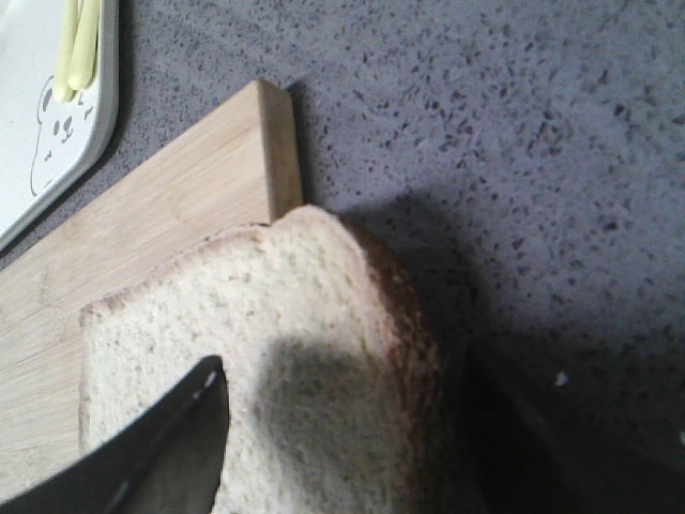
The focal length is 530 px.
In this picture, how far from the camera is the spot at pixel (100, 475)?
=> 7.1 cm from the camera.
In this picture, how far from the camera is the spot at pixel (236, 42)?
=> 23.2 cm from the camera.
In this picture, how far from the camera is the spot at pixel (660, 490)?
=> 6.2 cm from the camera.
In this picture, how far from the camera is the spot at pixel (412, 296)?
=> 12.0 cm from the camera.
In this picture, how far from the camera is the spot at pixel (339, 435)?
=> 11.4 cm from the camera.
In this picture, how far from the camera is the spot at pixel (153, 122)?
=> 26.9 cm from the camera.
